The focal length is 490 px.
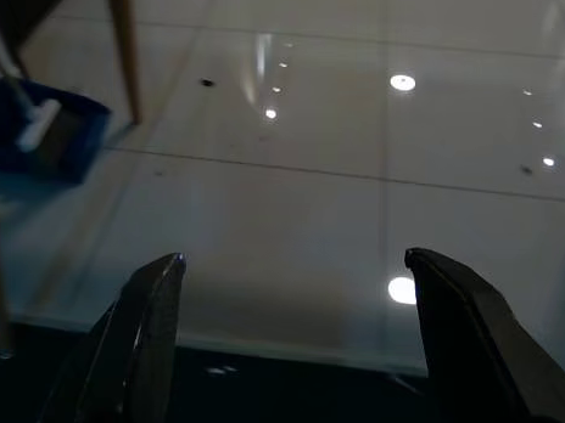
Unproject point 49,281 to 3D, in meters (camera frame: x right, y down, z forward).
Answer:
(-0.451, 0.135, 0.953)

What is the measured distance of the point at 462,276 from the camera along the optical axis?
0.306 feet

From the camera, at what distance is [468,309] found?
0.084 m

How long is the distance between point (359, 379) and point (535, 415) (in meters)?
0.833

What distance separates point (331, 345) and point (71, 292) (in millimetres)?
497

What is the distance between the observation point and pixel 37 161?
1051 millimetres

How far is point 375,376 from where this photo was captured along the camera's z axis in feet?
2.823

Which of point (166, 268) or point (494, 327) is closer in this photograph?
point (494, 327)

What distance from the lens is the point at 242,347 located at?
88.6cm

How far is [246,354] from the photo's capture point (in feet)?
2.873

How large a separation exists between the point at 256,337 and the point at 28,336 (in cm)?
40.6

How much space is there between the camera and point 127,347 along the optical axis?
7.6cm

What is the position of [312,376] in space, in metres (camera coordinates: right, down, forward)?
(0.050, 0.278, 0.857)

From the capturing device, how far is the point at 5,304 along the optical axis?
30.36 inches

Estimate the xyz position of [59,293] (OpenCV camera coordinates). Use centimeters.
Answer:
(-42.4, 15.6, 93.6)

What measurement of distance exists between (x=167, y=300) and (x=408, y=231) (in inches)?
39.08

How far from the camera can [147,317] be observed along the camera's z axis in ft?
0.274

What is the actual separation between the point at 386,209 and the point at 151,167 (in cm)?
54.2

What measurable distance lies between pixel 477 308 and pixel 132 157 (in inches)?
45.95
